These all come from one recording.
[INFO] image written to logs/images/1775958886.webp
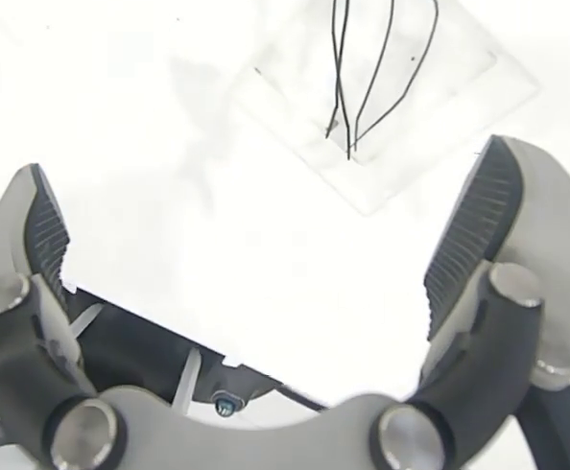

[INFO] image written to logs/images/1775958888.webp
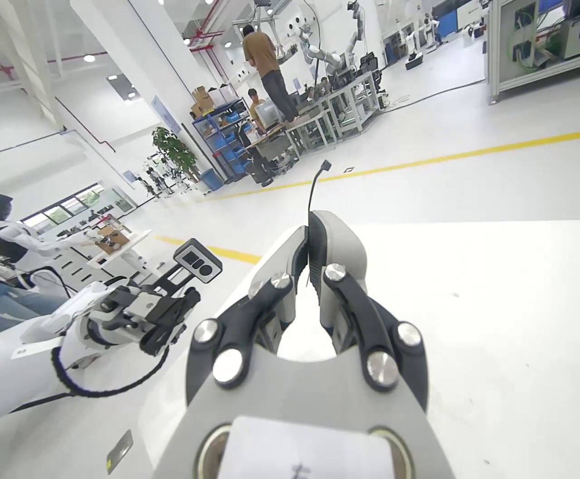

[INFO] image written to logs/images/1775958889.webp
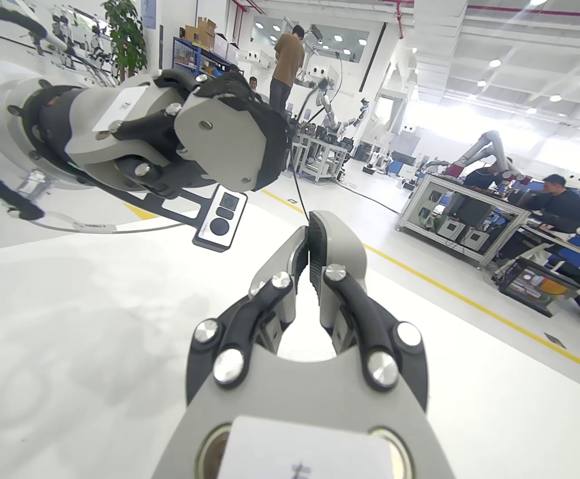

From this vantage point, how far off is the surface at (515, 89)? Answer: It's about 477.0 cm away.
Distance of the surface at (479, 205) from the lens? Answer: It's roughly 281.3 cm from the lens.
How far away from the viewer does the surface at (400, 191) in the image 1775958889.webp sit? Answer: Its depth is about 582.6 cm.
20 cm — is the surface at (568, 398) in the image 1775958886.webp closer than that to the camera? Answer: yep
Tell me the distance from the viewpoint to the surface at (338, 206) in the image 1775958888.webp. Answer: Approximately 205.4 cm.
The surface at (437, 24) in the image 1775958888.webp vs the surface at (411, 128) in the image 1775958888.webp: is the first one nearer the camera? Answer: nope
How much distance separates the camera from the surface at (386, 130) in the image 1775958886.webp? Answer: The depth is 22.2 cm.
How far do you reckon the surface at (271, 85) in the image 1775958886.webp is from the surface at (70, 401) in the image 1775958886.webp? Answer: 17.9 cm
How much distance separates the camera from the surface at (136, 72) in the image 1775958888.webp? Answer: I'd estimate 423.6 cm.
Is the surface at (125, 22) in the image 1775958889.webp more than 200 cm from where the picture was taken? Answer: yep
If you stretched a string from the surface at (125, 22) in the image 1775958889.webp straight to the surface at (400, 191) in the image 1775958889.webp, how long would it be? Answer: Around 700.9 cm.
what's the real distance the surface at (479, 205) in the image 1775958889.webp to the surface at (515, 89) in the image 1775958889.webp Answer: Roughly 433.2 cm in a straight line.
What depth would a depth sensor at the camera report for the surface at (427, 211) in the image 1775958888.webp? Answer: Somewhere near 144.4 cm.
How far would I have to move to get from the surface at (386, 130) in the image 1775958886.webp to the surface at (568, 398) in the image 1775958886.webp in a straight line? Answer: Somewhere around 15.7 cm.
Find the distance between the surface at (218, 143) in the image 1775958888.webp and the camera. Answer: The camera is 485.3 cm from the surface at (218, 143) in the image 1775958888.webp.
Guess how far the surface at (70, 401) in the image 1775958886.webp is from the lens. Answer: 7.1 cm.
